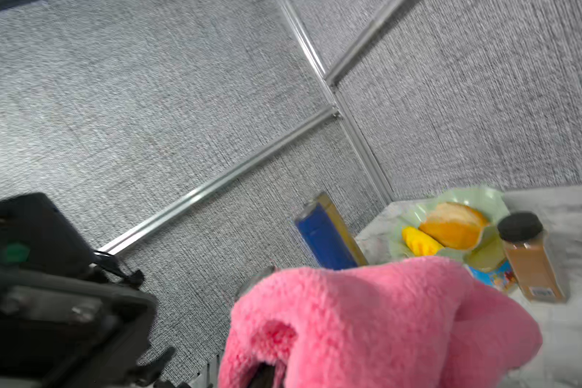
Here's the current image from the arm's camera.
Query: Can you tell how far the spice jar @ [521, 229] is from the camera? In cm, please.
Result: 28.7 centimetres.
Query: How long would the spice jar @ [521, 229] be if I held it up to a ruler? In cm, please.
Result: 11.5 centimetres.
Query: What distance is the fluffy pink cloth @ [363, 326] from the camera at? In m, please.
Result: 0.060 metres.
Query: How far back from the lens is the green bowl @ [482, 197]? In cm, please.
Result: 49.0 centimetres.
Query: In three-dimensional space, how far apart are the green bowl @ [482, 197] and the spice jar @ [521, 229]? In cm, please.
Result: 22.4 centimetres.
